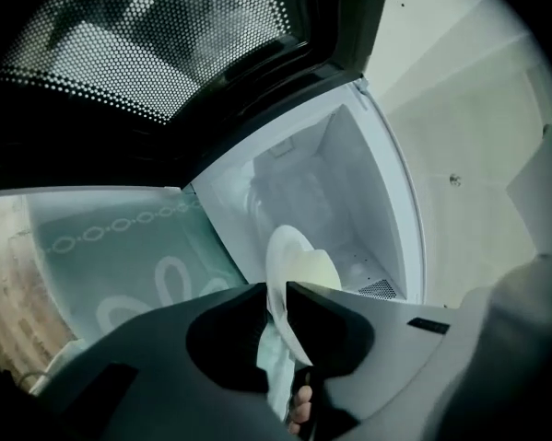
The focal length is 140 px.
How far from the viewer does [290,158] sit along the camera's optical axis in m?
0.335

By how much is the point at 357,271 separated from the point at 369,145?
0.834 ft

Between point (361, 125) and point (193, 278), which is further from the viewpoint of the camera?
point (193, 278)

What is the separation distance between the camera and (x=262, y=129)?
0.123 metres

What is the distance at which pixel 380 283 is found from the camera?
206 millimetres

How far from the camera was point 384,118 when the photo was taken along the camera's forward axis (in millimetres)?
95

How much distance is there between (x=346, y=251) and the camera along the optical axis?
348 mm

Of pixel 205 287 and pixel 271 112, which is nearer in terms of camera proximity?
pixel 271 112

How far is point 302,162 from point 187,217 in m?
0.314

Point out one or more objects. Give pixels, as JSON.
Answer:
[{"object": "food", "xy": [324, 268]}, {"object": "plate", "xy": [283, 256]}]

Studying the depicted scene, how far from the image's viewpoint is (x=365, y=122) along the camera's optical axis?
0.106 meters

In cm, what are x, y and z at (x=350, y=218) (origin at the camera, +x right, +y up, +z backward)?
(20.8, 0.5, -36.3)

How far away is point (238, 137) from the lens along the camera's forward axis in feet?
0.412

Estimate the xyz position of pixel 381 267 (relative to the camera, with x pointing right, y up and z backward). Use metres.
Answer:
(0.210, -0.095, -0.234)

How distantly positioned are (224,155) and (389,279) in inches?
12.55

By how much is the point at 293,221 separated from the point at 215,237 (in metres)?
0.259

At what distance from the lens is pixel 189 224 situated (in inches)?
6.48
